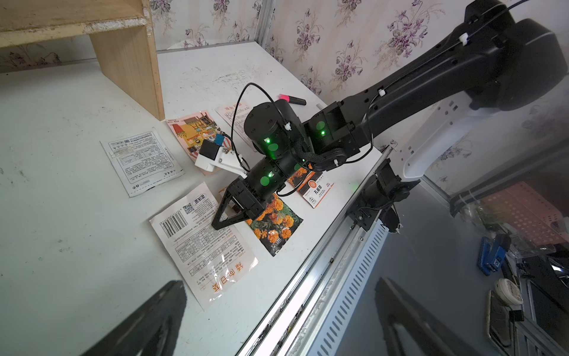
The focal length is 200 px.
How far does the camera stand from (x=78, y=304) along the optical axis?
0.916ft

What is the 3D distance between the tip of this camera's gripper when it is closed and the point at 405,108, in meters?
0.283

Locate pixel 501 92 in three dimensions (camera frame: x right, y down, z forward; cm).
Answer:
(29.0, -10.2, 26.1)

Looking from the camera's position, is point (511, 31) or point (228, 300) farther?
point (228, 300)

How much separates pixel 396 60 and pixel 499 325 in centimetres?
75.5

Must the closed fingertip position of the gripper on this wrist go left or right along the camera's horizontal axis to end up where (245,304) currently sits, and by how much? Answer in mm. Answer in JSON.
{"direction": "left", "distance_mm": 61}

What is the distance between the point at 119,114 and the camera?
18.08 inches

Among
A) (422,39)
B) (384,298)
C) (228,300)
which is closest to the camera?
(384,298)

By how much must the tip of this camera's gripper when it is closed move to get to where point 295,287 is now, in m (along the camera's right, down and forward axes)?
(0.028, 0.156, 0.297)

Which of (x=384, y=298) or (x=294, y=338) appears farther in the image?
(x=294, y=338)

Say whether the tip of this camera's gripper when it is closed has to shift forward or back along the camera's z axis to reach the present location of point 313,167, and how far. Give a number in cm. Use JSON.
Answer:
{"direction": "forward", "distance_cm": 23.4}

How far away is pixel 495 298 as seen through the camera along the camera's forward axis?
21.16 inches

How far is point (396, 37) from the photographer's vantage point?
0.653 meters

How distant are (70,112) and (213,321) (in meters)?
0.492

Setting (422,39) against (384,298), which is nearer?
(384,298)

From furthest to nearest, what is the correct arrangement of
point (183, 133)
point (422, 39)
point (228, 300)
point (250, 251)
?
1. point (422, 39)
2. point (183, 133)
3. point (250, 251)
4. point (228, 300)

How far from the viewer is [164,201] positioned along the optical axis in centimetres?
39.1

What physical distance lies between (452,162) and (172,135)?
0.889 m

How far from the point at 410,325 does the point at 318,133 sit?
268 mm

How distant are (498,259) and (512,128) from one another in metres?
0.360

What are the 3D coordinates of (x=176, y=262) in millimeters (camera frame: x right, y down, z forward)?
(-180, 141, 344)

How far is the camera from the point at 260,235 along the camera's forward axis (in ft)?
1.381

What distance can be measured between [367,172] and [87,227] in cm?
69.3

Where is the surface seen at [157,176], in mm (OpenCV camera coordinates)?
(-254, 3, 411)

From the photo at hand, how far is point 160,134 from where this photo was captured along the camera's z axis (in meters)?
0.468

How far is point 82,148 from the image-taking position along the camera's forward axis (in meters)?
0.391

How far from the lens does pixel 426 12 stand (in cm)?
58.9
